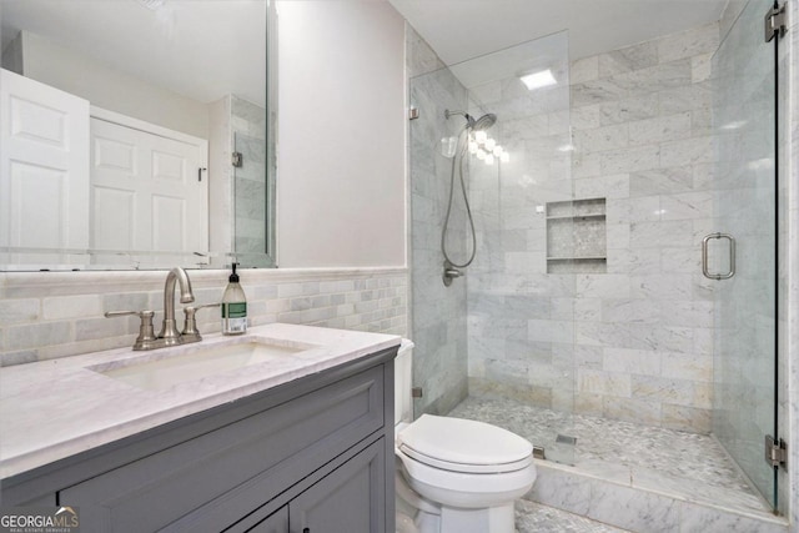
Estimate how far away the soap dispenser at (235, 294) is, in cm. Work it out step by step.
Opposite edges: (232, 262), (234, 335)
Actual size ≈ 20.7 cm
Size in pixels = sqrt((234 - 232)^2 + (335 - 262)^2) = 73 px
Focal length ≈ 370 px
Distance from the camera = focal length * actual size / size in pixels = 370 * 20.7 / 73 = 104.9 cm
